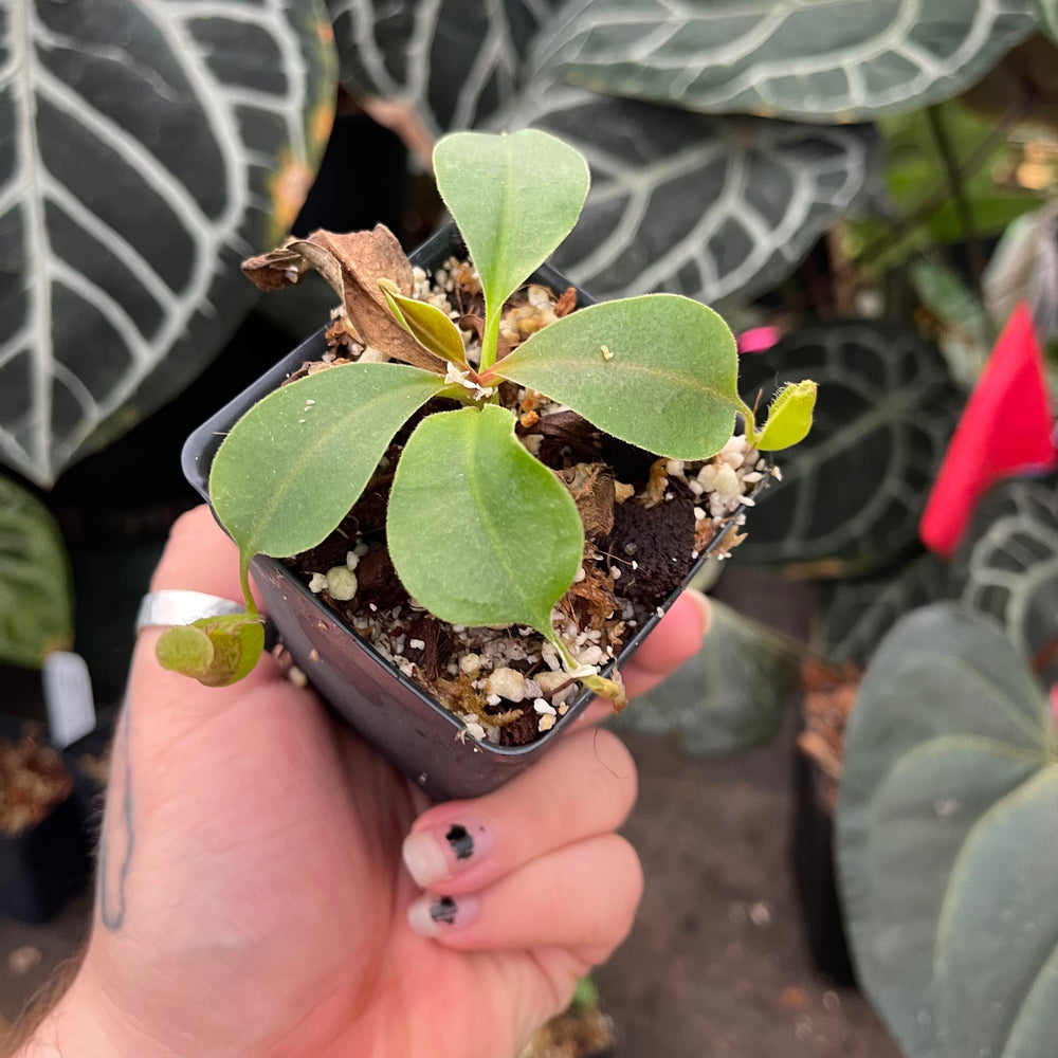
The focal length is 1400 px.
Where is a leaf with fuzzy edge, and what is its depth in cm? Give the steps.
Position in the image: (639, 372)
Endpoints: (518, 347), (736, 394)
Size in the image = sqrt((736 - 518)^2 + (394 - 347)^2) = 223 px
True size: about 3.4 cm
Distance = focal length * true size / size in the image = 1400 * 3.4 / 223 = 21.3 cm
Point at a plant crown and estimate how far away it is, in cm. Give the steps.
Position in the image: (466, 452)
Endpoints: (159, 648), (688, 298)
Size in the image = sqrt((688 - 159)^2 + (648 - 298)^2) = 634 px
True size: about 9.6 cm
Distance = focal length * true size / size in the image = 1400 * 9.6 / 634 = 21.2 cm
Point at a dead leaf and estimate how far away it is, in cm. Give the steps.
Position in the image: (350, 284)
Endpoints: (287, 243), (443, 364)
Size in the image = sqrt((443 - 287)^2 + (364 - 243)^2) = 197 px
True size: about 3.3 cm
Distance = focal length * true size / size in the image = 1400 * 3.3 / 197 = 23.5 cm
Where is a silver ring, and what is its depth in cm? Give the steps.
Position in the image: (181, 607)
Endpoints: (137, 614), (241, 603)
Size in the image = sqrt((241 - 137)^2 + (614 - 603)^2) = 105 px
True size: about 2.4 cm
Distance = focal length * true size / size in the image = 1400 * 2.4 / 105 = 32.0 cm
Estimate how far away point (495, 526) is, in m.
0.202
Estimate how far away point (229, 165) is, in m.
0.328
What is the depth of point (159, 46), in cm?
32.9
